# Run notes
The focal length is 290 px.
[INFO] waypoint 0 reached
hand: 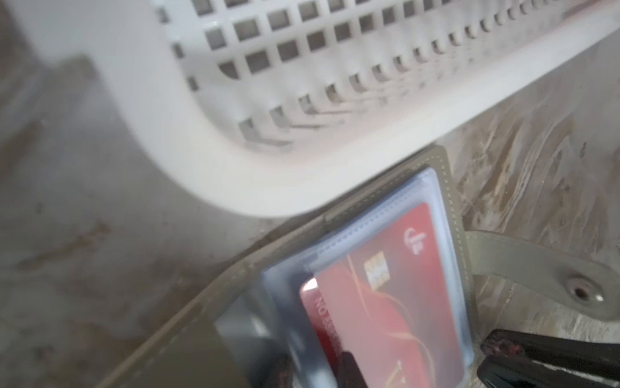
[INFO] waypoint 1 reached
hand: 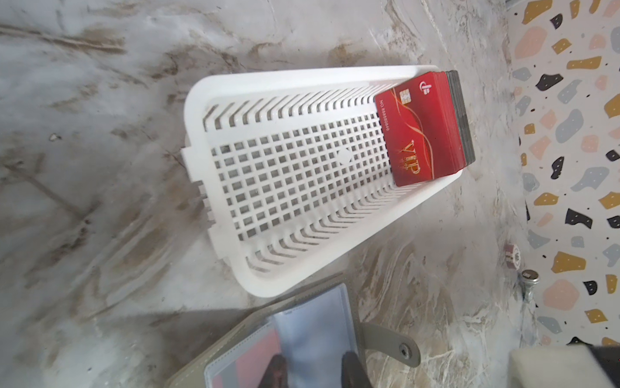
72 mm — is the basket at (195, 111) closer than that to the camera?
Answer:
No.
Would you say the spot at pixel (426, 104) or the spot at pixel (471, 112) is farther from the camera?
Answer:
That's the spot at pixel (471, 112).
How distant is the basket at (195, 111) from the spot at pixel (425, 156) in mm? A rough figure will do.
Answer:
209 mm or so.
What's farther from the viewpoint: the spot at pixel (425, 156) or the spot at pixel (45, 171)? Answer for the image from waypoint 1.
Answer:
The spot at pixel (425, 156).
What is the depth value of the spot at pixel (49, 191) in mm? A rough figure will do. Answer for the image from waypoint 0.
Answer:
I'd say 63 mm.
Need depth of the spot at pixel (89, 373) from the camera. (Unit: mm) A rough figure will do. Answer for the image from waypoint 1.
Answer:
Roughly 130 mm.
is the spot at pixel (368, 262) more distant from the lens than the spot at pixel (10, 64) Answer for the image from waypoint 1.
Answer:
Yes.
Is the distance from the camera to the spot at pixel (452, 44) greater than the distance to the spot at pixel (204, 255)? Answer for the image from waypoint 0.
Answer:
Yes.
